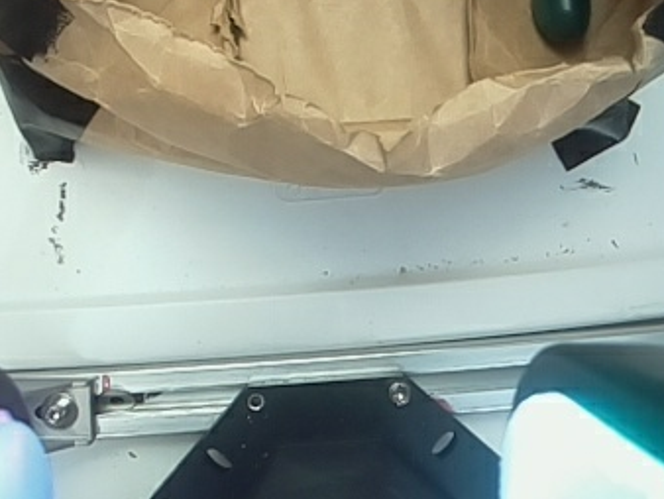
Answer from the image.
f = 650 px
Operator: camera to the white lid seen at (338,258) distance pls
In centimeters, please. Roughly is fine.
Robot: 29 cm
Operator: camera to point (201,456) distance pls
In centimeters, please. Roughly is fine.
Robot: 27 cm
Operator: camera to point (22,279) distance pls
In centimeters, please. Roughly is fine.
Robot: 28 cm
